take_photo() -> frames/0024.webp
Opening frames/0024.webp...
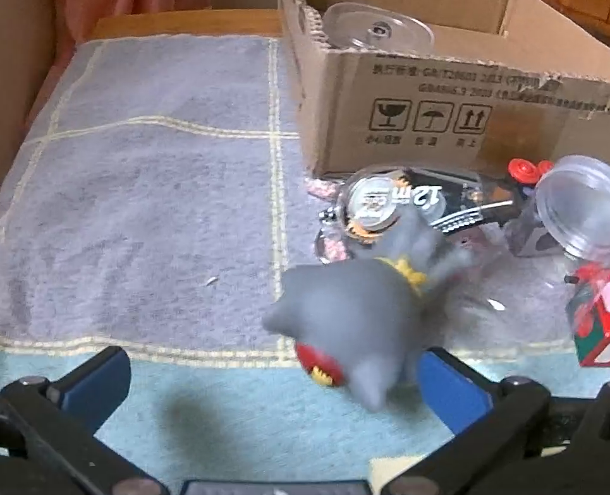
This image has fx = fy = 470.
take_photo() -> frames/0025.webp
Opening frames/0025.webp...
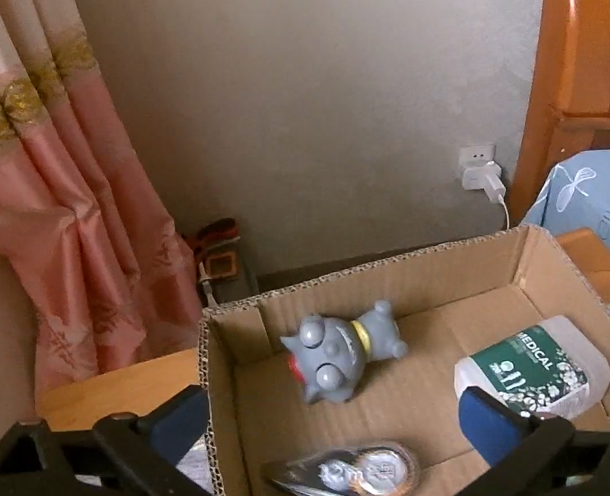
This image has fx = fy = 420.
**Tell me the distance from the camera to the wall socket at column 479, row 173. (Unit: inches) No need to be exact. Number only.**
33

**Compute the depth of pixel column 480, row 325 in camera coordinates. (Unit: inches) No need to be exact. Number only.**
12

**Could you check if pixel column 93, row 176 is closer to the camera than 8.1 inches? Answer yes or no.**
No.

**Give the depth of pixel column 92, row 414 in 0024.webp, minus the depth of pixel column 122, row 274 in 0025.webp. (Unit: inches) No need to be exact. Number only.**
-16

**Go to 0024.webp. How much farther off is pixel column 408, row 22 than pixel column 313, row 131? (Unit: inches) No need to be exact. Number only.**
2

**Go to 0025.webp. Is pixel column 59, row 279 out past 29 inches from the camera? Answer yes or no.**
No.

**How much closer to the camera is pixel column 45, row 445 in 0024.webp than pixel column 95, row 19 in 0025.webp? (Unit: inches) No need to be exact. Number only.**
19

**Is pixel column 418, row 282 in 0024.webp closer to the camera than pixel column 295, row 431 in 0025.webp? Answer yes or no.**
Yes.

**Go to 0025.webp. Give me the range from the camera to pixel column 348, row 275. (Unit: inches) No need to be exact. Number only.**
11

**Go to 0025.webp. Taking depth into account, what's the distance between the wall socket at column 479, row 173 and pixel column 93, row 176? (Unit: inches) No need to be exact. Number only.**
29

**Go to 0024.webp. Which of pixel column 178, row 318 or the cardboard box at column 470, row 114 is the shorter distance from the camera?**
pixel column 178, row 318

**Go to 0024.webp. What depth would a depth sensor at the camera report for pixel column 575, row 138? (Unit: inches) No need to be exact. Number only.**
10

